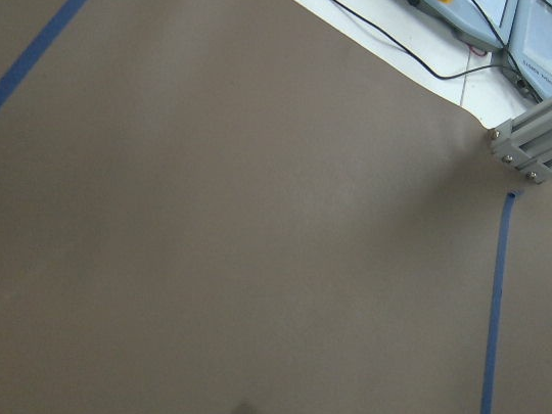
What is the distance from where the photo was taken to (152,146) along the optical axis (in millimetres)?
320

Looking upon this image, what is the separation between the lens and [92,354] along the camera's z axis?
261 millimetres

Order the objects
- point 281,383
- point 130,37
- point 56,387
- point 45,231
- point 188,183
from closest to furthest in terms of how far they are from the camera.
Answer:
point 56,387
point 45,231
point 281,383
point 188,183
point 130,37

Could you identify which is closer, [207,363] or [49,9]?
[207,363]

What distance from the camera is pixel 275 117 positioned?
37.3 cm

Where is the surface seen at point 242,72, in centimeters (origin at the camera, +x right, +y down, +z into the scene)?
(-2.6, -10.6, 37.5)

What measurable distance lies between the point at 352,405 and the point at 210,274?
0.420ft

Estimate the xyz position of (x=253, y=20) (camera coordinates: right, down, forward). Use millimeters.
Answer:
(-19, -155, 399)

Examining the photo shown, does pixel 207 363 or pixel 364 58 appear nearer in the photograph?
pixel 207 363

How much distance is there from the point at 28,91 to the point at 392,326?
293 mm

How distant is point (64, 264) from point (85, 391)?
2.80 inches

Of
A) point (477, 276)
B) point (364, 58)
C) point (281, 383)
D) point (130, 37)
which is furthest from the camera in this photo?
point (364, 58)

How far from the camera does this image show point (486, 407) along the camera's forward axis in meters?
0.357

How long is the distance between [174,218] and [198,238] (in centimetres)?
2.1

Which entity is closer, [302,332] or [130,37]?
[302,332]

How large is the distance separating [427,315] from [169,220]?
0.208m

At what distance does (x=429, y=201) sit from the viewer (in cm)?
41.0

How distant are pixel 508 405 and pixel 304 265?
199 mm

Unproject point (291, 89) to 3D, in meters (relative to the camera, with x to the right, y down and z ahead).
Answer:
(0.013, -0.096, 0.390)

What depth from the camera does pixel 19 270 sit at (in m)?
0.261

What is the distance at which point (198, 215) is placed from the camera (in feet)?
1.038

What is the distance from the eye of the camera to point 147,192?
307mm

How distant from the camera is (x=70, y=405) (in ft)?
0.814
